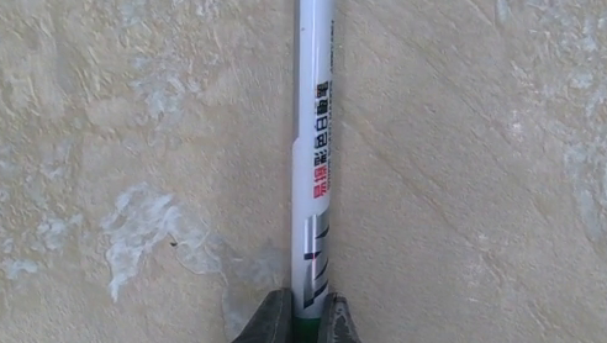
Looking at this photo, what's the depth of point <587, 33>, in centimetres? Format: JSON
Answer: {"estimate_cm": 14.9}
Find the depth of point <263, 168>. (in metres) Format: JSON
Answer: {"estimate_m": 0.150}
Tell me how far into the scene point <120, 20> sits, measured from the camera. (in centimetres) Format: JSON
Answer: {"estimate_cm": 15.0}
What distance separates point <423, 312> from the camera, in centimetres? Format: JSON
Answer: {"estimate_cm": 15.0}
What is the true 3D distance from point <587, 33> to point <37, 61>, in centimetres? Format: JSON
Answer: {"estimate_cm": 15.3}
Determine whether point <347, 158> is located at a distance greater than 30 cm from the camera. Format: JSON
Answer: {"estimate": false}
